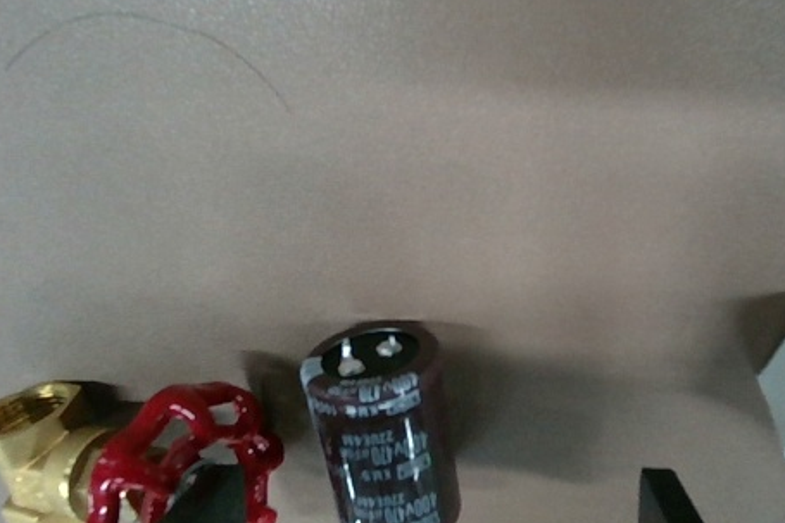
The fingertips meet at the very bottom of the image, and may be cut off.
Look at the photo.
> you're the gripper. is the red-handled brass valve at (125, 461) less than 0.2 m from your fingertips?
Yes.
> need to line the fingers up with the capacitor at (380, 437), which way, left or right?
Left.
